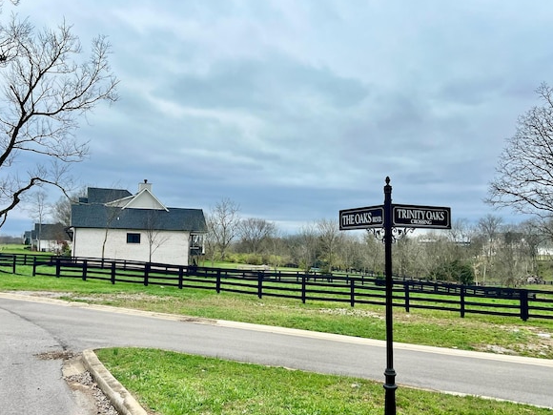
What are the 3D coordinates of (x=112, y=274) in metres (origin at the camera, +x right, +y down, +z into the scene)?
(-9.03, 3.69, 23.08)

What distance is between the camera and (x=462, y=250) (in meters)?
56.6

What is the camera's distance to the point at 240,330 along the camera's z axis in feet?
40.3

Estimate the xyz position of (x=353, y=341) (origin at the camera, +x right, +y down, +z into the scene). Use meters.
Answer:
(2.14, 3.72, 11.57)

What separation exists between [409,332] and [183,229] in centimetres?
3169

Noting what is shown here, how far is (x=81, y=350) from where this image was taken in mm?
8849

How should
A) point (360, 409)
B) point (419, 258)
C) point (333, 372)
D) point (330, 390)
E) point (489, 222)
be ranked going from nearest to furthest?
point (360, 409)
point (330, 390)
point (333, 372)
point (419, 258)
point (489, 222)

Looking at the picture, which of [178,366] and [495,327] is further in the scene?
[495,327]

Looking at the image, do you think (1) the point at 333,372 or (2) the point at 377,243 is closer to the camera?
(1) the point at 333,372

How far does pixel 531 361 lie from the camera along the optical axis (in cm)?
1047

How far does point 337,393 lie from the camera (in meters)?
6.10

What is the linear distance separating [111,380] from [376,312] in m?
12.5

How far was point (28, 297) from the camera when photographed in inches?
681

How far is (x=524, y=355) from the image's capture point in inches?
442

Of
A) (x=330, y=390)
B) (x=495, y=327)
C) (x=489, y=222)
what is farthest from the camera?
(x=489, y=222)

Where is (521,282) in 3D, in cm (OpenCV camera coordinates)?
(2921, 900, 4946)

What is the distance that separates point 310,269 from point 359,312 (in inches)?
1821

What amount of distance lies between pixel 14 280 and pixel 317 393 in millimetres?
21764

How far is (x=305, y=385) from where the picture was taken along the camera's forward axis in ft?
21.1

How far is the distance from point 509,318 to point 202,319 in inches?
504

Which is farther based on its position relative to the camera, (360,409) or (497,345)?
(497,345)

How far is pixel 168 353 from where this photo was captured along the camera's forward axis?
8.41 m

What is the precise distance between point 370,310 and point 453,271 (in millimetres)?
35884
